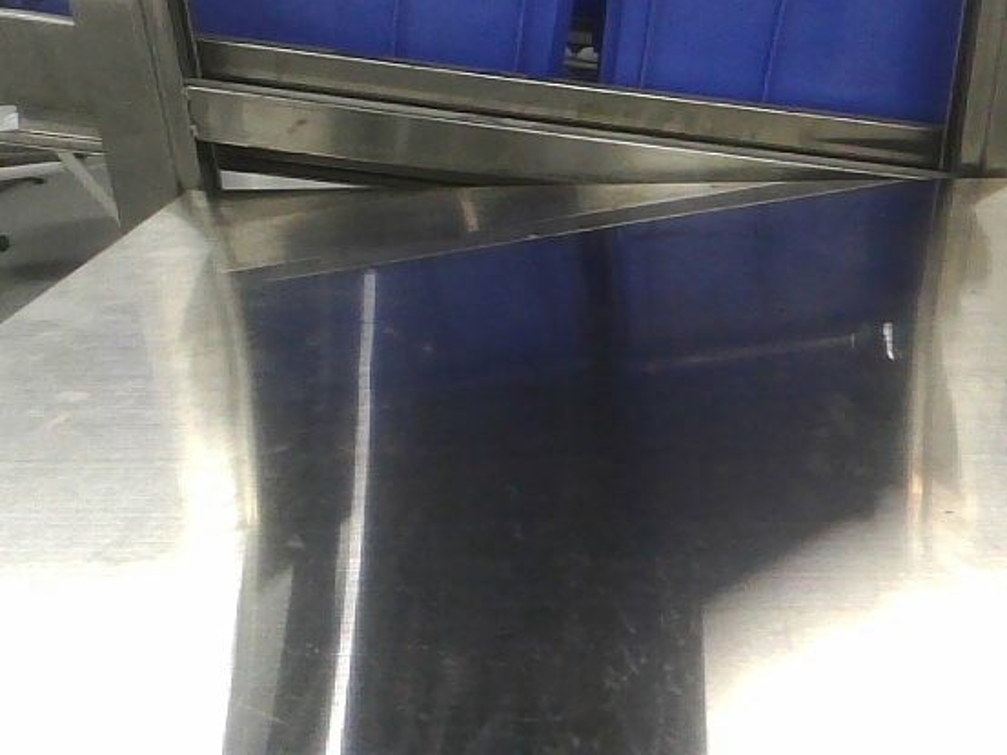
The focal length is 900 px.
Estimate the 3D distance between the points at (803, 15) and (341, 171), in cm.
39.5
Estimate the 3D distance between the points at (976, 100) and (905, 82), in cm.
8.2
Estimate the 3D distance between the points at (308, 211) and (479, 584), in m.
0.473
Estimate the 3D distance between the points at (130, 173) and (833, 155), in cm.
53.2
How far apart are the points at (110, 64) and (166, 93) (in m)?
0.040
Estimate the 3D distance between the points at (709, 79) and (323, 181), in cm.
32.8
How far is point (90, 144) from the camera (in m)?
0.733
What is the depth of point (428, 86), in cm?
69.5
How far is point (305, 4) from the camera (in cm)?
72.0
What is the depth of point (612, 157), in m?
0.674
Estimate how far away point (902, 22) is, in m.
0.706
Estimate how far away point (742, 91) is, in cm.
72.3
